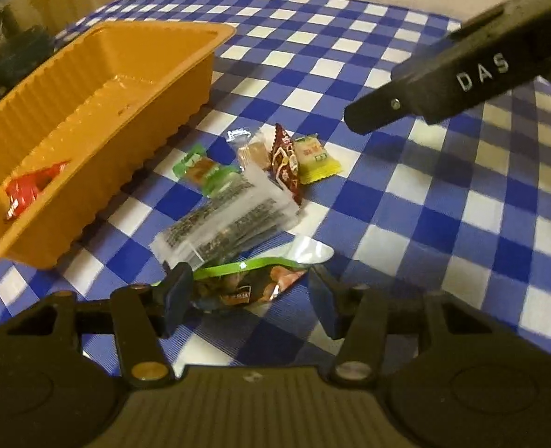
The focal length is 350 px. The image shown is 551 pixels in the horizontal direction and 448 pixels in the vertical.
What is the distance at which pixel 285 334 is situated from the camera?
181mm

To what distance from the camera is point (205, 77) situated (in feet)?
0.908

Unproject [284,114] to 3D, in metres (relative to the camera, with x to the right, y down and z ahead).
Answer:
(0.008, -0.091, 0.280)

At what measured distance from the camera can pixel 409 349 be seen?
0.537ft

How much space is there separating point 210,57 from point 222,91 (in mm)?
49

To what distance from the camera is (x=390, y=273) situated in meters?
0.191

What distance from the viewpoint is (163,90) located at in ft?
0.726

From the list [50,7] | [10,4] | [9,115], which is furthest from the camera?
[50,7]

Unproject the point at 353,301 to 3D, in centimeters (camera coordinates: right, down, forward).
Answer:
(2.3, 2.3, 10.1)

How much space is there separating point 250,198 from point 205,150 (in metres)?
0.074

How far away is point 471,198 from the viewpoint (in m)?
0.210

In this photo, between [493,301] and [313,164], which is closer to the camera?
[493,301]

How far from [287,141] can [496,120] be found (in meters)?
0.188

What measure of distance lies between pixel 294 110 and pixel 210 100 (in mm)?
84

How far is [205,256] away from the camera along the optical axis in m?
0.191

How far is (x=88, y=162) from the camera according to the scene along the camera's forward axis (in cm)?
20.0

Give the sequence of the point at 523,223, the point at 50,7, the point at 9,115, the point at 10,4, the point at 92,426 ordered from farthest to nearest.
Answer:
the point at 50,7 > the point at 10,4 > the point at 9,115 > the point at 523,223 > the point at 92,426

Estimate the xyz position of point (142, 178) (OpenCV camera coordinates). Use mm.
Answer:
(-105, -35, 261)

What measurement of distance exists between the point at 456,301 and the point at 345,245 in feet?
0.390

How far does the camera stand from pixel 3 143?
27.7cm

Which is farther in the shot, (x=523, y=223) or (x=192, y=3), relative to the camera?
(x=192, y=3)

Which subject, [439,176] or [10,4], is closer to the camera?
[439,176]

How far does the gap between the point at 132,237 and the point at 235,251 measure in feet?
0.277
